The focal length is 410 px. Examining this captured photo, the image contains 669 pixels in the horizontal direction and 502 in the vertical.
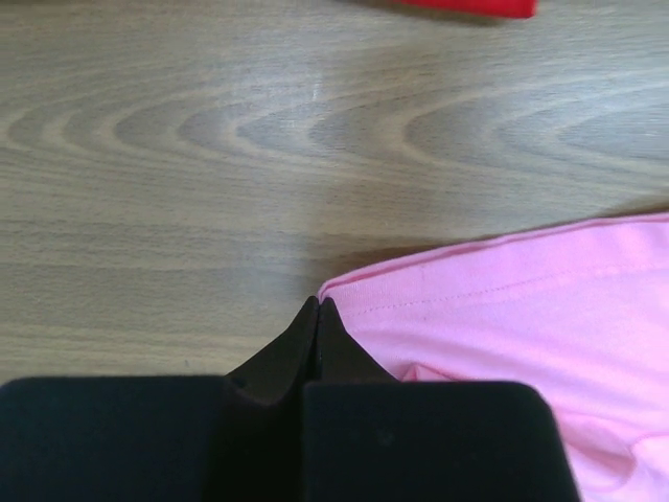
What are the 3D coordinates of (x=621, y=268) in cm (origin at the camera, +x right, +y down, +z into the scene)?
(11.2, 0.5, 16.0)

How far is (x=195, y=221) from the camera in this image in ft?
0.555

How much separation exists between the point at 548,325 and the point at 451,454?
0.527ft

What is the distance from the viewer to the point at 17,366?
0.202 m

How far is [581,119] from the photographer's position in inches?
5.73

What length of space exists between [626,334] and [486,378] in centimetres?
5.9

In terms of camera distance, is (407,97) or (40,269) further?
(40,269)

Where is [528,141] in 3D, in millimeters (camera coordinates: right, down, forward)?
(70, -42, 149)

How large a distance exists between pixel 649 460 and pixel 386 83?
0.199 meters

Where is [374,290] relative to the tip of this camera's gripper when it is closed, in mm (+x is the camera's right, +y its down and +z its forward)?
(22, -5, 21)

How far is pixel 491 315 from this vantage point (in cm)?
16.9

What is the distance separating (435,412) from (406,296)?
0.457ft

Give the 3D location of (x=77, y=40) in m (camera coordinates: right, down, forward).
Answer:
(-0.095, -0.079, 0.149)

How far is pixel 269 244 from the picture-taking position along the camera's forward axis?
0.559ft

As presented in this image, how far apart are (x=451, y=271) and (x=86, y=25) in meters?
0.165

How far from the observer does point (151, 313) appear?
0.186m

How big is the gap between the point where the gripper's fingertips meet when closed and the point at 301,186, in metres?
0.048

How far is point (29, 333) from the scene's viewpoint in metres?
0.195

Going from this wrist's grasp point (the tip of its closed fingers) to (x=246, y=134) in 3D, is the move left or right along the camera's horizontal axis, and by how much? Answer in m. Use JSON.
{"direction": "left", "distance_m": 0.028}

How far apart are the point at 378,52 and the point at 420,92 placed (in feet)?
0.066

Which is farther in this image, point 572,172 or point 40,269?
point 40,269

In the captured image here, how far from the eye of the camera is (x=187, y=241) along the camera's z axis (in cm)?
17.2

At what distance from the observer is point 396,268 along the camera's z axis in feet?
0.552

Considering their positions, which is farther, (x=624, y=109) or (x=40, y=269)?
(x=40, y=269)

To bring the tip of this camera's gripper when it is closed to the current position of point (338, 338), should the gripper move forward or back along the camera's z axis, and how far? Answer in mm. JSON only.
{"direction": "back", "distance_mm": 46}
